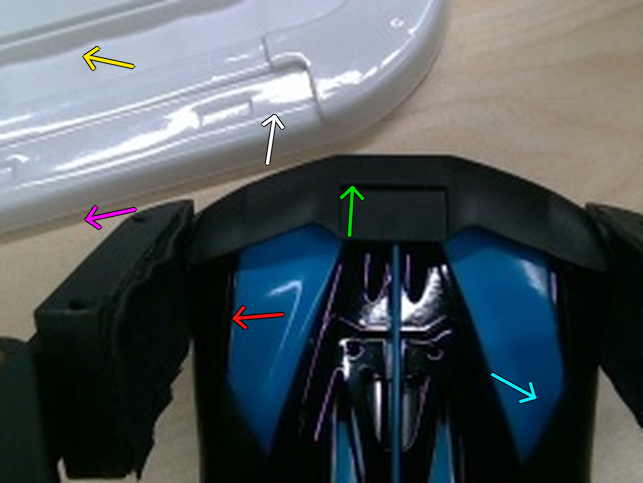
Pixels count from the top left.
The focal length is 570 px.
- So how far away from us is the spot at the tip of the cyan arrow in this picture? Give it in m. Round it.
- 0.07 meters
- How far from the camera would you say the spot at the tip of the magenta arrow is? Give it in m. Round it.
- 0.13 meters
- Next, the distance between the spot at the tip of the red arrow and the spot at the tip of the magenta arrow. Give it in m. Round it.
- 0.07 meters
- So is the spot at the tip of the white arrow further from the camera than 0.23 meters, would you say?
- no
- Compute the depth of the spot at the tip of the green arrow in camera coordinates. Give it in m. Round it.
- 0.08 meters
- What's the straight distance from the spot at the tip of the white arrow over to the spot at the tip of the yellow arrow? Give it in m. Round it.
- 0.05 meters
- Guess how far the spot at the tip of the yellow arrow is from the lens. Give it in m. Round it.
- 0.13 meters
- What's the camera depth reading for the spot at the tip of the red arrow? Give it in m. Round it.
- 0.08 meters
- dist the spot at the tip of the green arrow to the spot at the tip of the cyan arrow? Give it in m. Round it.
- 0.04 meters
